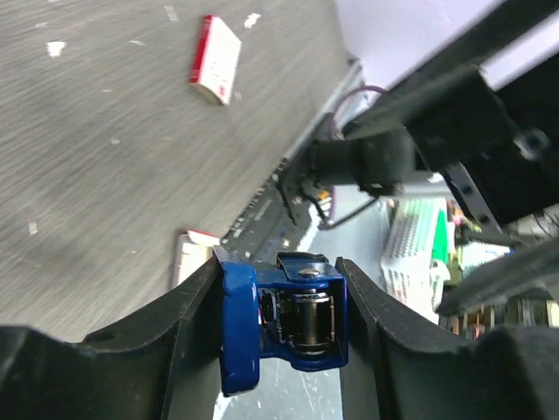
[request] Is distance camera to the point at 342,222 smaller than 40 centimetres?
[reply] no
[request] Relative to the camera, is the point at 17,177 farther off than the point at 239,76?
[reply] no
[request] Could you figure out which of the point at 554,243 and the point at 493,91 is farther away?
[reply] point at 493,91
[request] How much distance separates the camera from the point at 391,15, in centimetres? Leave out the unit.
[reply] 65.4
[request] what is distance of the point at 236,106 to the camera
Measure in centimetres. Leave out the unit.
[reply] 38.4
